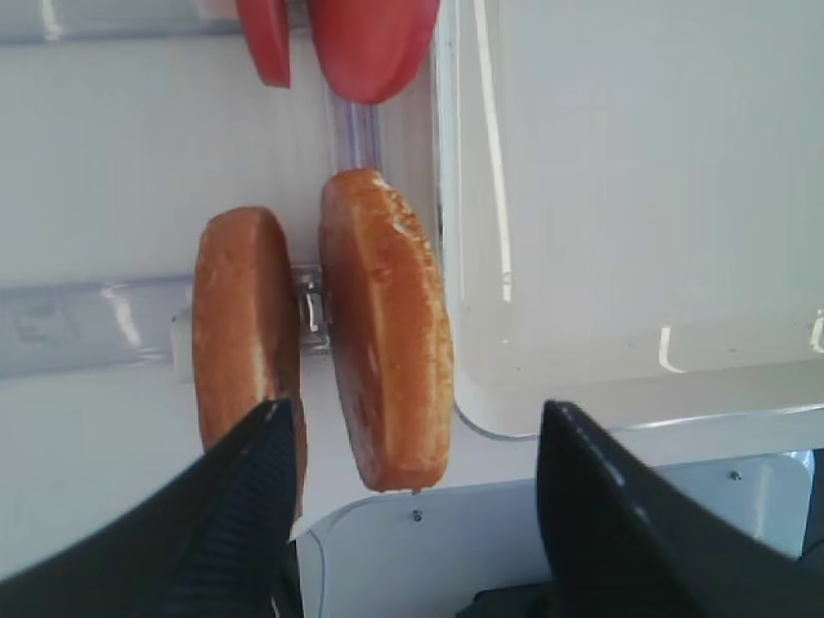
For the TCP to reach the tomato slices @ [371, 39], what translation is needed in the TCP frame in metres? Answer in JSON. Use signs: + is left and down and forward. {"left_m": 0.011, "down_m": -0.069, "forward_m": 0.073}
